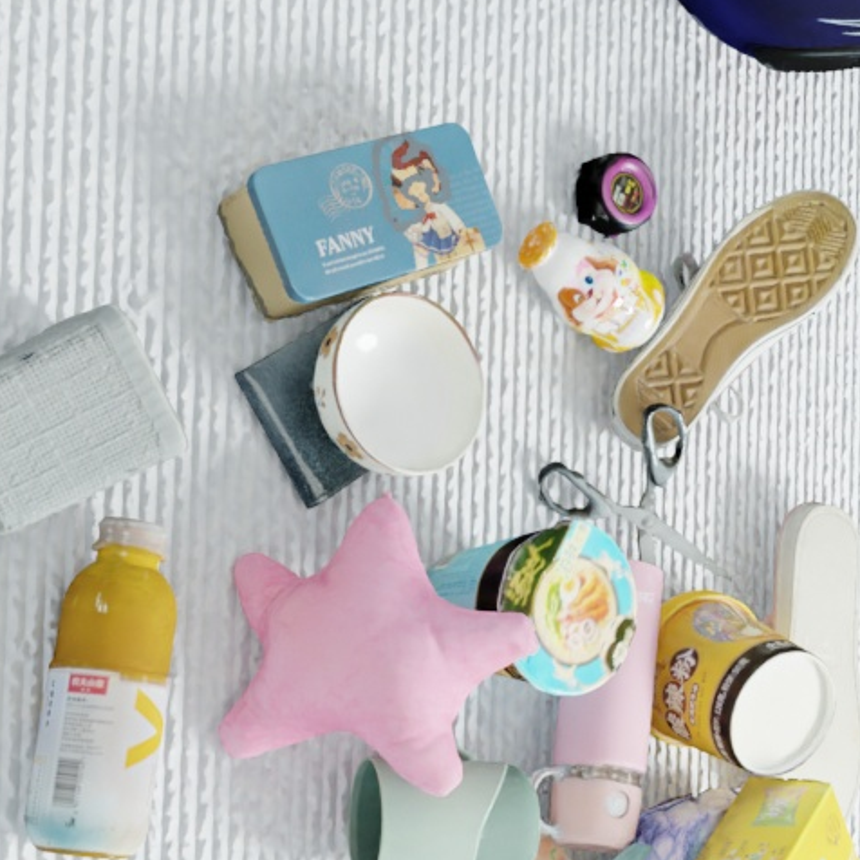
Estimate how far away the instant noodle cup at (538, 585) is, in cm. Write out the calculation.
Opposite edges: (430, 581), (633, 581)
Real span parallel to the image plane: about 13.2 cm
Span in the image = 633 - 430 = 203 px
Focal length: about 1660 px
Distance from the camera = focal length * real span / span in the image = 1660 * 13.2 / 203 = 107.9 cm
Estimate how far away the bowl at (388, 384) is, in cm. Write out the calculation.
Opposite edges: (401, 292), (401, 477)
Real span parallel to the image plane: about 11.5 cm
Span in the image = 477 - 292 = 185 px
Distance from the camera = focal length * real span / span in the image = 1660 * 11.5 / 185 = 103.2 cm
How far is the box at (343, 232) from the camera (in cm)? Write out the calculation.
Opposite edges: (233, 253), (485, 176)
Real span parallel to the image plane: about 16.4 cm
Span in the image = sqrt((485 - 233)^2 + (253 - 176)^2) = 264 px
Distance from the camera = focal length * real span / span in the image = 1660 * 16.4 / 264 = 103.1 cm
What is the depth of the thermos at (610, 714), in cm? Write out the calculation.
Opposite edges: (632, 561), (597, 852)
Real span parallel to the image plane: about 20.2 cm
Span in the image = sqrt((632 - 597)^2 + (852 - 561)^2) = 293 px
Distance from the camera = focal length * real span / span in the image = 1660 * 20.2 / 293 = 114.4 cm
